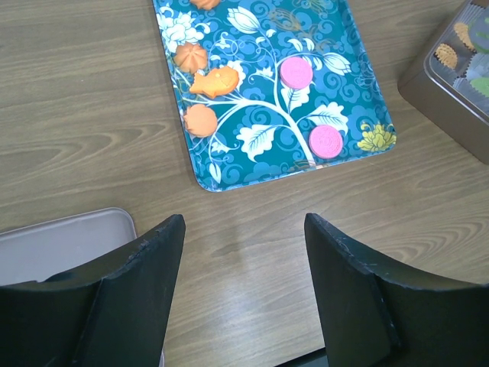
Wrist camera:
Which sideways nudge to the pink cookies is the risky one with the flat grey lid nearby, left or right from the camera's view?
Left.
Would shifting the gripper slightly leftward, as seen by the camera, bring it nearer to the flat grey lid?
Yes.
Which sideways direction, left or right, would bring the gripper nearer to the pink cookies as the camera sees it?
Right.
